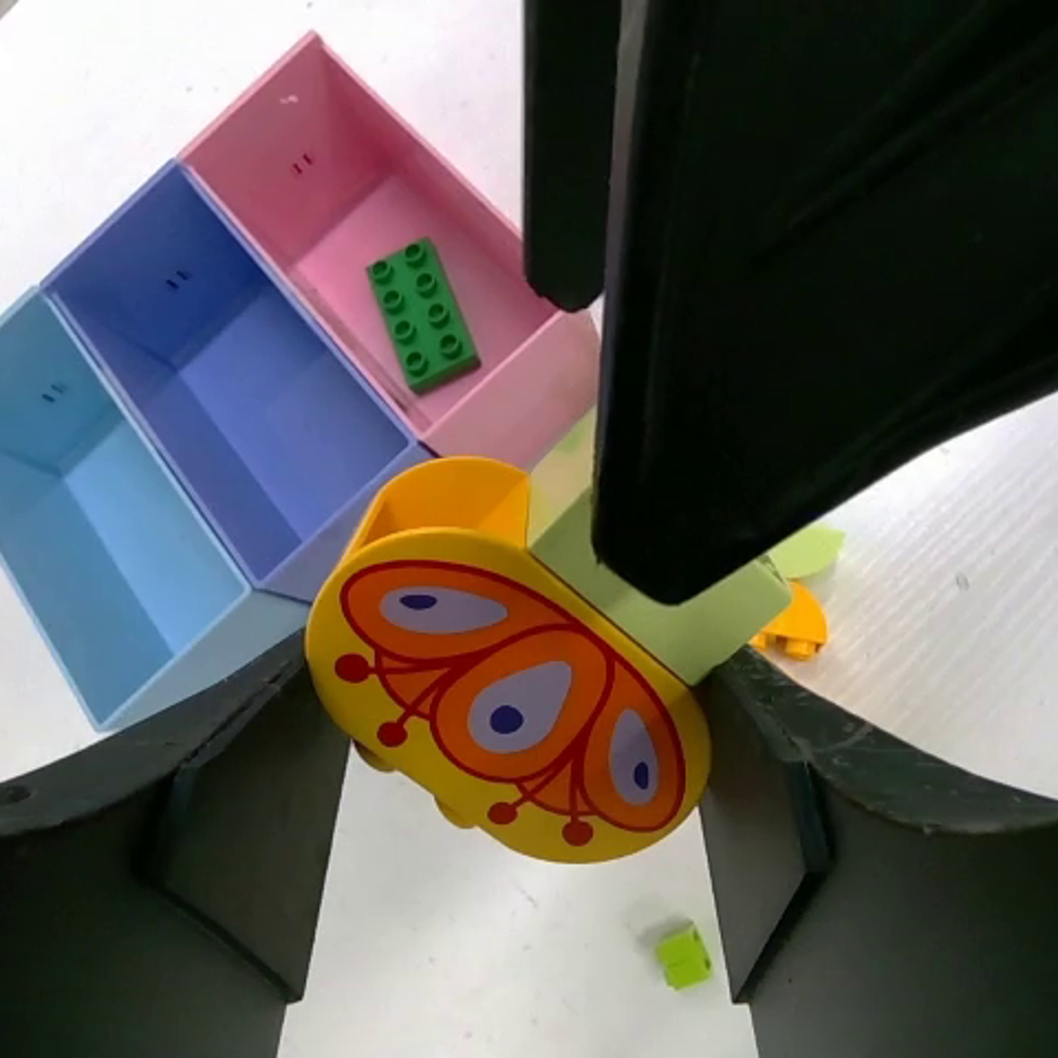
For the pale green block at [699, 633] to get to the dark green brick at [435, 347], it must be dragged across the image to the left.
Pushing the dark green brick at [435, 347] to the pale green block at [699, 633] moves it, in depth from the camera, closer
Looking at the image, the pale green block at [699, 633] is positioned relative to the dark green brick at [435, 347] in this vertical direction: down.
